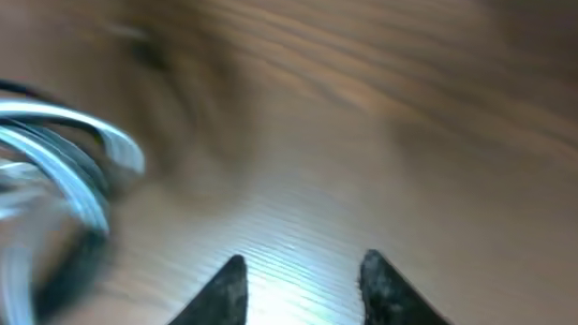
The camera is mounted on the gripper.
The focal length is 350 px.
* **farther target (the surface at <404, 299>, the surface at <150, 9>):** surface at <150, 9>
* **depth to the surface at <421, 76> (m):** 0.234
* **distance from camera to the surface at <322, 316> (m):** 0.236
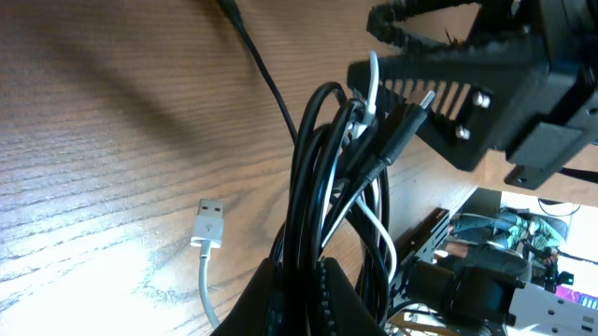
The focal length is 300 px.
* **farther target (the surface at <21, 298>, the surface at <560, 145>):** surface at <21, 298>
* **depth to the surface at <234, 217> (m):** 0.244
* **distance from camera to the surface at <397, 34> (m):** 0.181
